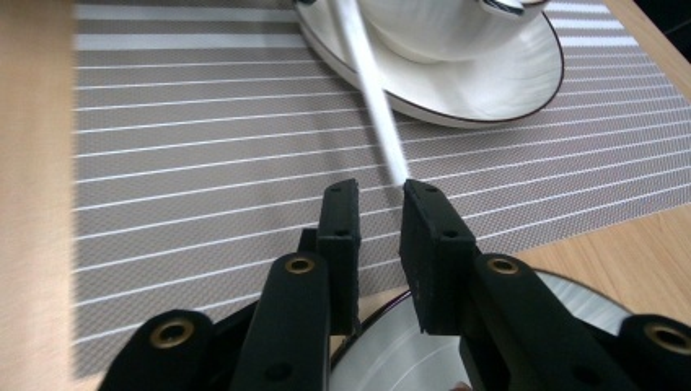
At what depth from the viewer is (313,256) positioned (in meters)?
0.072

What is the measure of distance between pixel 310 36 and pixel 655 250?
0.240 meters

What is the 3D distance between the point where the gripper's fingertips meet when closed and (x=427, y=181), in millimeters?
89

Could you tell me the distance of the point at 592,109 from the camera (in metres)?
0.266

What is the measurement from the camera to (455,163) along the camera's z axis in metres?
0.205

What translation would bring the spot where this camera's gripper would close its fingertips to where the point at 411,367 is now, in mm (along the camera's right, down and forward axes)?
(15, 55, 13)

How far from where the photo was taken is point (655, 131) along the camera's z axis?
0.275m

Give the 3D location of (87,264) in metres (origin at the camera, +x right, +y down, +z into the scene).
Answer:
(-0.098, 0.027, 0.133)

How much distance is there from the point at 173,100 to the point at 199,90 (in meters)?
0.014

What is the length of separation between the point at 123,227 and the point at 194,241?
1.12 inches

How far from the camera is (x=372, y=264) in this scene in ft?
0.533

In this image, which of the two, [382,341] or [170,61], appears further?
[170,61]

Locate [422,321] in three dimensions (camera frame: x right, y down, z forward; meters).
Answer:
(0.018, 0.029, 0.082)

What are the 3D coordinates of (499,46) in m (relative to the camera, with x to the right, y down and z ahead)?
(0.083, -0.080, 0.189)

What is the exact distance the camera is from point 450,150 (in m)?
0.208

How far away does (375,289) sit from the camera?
157 millimetres

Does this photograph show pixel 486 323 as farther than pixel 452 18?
No

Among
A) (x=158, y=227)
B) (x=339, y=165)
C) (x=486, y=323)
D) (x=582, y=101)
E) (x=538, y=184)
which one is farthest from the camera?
(x=582, y=101)

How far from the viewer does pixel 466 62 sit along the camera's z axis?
0.236 meters

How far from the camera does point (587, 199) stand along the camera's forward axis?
0.220 metres

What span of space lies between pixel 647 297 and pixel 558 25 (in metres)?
0.239

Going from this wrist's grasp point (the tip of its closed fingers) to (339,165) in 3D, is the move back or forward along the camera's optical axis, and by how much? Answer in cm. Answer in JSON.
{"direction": "forward", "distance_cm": 7.1}

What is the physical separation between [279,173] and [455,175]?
9.8 cm

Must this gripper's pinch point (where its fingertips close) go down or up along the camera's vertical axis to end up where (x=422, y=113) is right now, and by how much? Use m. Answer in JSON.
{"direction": "up", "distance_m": 0.047}

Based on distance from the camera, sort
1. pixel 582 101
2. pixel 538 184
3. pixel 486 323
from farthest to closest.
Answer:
pixel 582 101, pixel 538 184, pixel 486 323

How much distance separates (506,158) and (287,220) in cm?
14.1

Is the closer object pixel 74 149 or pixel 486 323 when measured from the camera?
pixel 486 323
